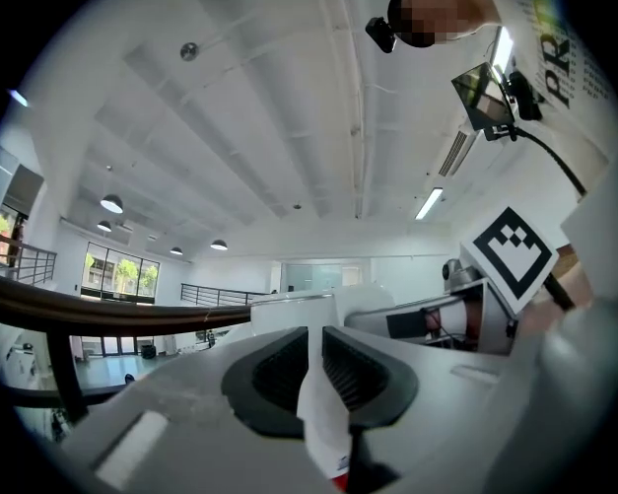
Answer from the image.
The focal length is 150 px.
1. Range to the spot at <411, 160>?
223 centimeters
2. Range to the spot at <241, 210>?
481 centimeters
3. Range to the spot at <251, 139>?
237 centimeters
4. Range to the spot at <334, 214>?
469 centimeters
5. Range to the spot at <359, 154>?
232 centimeters
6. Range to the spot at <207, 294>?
537 centimeters
